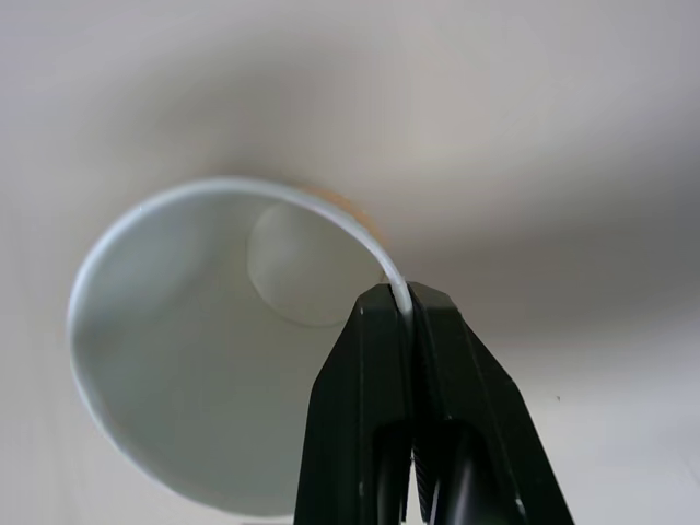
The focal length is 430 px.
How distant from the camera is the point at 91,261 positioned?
83 mm

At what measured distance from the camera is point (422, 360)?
70 millimetres

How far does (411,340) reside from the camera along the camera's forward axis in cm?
7.8

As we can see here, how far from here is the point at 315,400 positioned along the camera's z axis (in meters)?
0.066

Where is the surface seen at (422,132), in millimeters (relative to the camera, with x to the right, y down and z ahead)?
(32, -59, 191)

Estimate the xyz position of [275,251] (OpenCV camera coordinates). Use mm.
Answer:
(-29, -5, 164)

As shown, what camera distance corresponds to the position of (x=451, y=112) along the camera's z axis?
0.188 m

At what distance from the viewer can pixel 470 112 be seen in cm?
18.7

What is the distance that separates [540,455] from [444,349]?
2.0 cm

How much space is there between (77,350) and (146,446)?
24mm

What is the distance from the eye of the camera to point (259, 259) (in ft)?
0.538

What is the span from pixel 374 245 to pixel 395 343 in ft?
0.076

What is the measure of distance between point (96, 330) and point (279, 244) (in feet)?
0.271

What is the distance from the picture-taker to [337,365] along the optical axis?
0.069m

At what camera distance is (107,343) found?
9.1cm

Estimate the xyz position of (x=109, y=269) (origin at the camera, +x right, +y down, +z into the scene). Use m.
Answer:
(-0.049, 0.001, 0.087)
